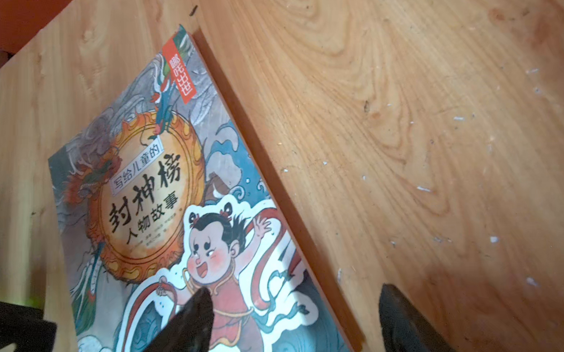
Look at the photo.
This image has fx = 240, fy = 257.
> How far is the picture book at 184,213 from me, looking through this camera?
6.5 inches
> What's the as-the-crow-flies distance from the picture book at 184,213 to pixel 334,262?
4.0 inches
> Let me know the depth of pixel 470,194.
4.1 inches
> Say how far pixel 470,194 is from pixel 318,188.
2.9 inches
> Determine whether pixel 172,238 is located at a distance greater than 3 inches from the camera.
yes
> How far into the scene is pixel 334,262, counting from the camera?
5.0 inches
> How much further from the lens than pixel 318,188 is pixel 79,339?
1.9 inches
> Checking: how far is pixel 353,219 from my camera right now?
4.9 inches
